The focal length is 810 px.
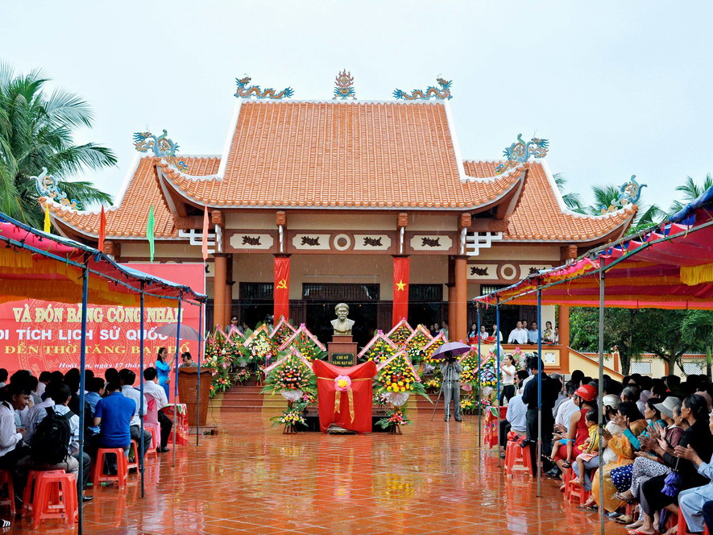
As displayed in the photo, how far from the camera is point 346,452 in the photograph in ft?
36.9

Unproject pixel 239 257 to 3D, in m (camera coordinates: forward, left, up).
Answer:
(22.15, 3.19, 0.28)

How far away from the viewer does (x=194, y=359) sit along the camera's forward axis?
1648cm

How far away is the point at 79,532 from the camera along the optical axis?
6.13 metres

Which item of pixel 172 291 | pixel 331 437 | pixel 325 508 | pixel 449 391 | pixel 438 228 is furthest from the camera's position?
pixel 438 228

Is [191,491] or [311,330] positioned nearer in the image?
[191,491]

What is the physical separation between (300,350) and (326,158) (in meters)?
6.79

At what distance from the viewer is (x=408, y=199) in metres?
19.0

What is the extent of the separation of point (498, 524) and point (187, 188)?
13.4 m

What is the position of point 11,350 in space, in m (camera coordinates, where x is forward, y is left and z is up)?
(16.36, 6.97, -1.68)

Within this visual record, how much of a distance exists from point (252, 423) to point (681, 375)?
64.7ft

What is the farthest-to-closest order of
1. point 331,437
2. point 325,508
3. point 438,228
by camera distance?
1. point 438,228
2. point 331,437
3. point 325,508

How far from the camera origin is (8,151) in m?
20.2

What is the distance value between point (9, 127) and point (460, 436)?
1857 cm

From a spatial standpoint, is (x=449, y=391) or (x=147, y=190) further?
(x=147, y=190)

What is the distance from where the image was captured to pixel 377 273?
22.1m

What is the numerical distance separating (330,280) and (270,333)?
12.8 feet

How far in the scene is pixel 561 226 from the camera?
828 inches

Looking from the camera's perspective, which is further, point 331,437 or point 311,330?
point 311,330

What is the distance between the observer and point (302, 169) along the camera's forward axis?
20.8 m

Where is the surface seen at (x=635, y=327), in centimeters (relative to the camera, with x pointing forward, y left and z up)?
(2451, -840, -181)

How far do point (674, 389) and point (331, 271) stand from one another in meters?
13.5

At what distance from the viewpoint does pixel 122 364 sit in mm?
16454
